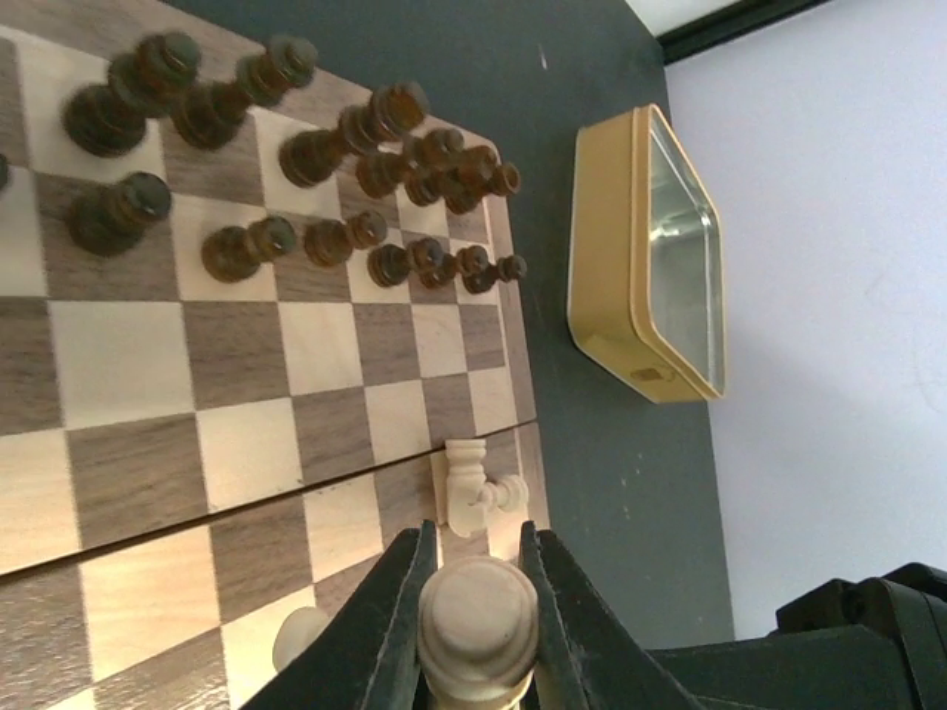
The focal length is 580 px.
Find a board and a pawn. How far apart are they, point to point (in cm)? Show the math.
Board: at (182, 407), depth ≈ 15.2 cm
Pawn: at (234, 252), depth ≈ 15.7 cm
Offset in the image plane ≈ 4.3 cm
Depth offset = 15.7 - 15.2 = 0.5 cm
Total distance = sqrt(offset in the image plane^2 + depth offset^2) = sqrt(4.3^2 + 0.5^2) = 4.3 cm
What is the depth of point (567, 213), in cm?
41.0
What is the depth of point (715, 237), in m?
0.54
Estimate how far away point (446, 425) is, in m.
0.24
